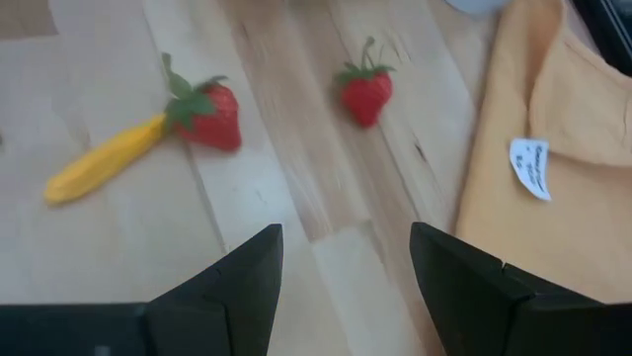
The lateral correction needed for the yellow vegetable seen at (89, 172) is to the left.
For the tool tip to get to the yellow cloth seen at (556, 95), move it twenty centimetres to the right, three centimetres up and nineteen centimetres forward.
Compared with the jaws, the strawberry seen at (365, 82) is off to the right.
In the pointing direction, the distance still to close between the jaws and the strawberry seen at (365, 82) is ten centimetres.
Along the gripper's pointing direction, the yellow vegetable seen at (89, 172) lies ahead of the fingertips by four centimetres.
